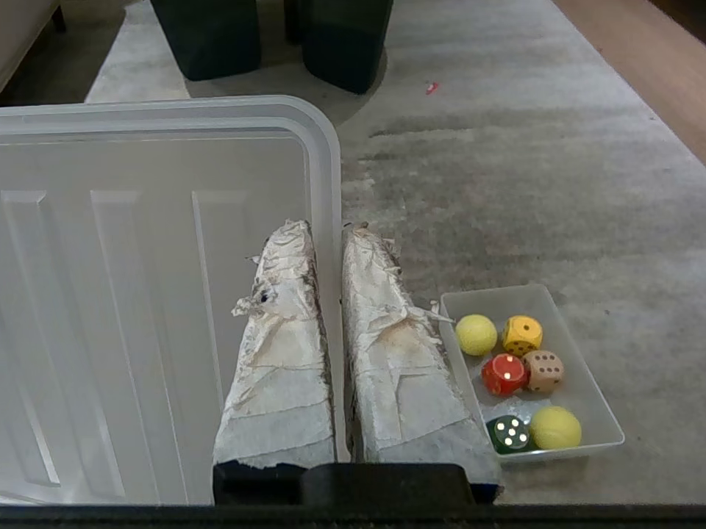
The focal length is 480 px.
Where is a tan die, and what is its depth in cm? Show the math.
Location: (542, 370)
Edge pixels: (541, 350), (547, 391)
Size in pixels = √((547 − 541)² + (391 − 350)²) = 41 px
True size ≈ 6.3 cm
Distance = focal length × true size / size in pixels = 480 × 6.3 / 41 = 73.8 cm
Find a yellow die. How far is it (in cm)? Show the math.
Location: (523, 334)
Edge pixels: (517, 355), (527, 316)
Size in pixels = √((527 − 517)² + (355 − 316)²) = 40 px
True size ≈ 6.5 cm
Distance = focal length × true size / size in pixels = 480 × 6.5 / 40 = 78.0 cm
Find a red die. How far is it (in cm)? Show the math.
Location: (503, 372)
Edge pixels: (485, 385), (524, 364)
Size in pixels = √((524 − 485)² + (385 − 364)²) = 44 px
True size ≈ 6.6 cm
Distance = focal length × true size / size in pixels = 480 × 6.6 / 44 = 72.0 cm
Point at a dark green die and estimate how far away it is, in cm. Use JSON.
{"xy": [510, 433], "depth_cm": 66.7}
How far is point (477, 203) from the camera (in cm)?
103.0
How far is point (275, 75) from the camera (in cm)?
141.8
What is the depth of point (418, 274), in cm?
91.9
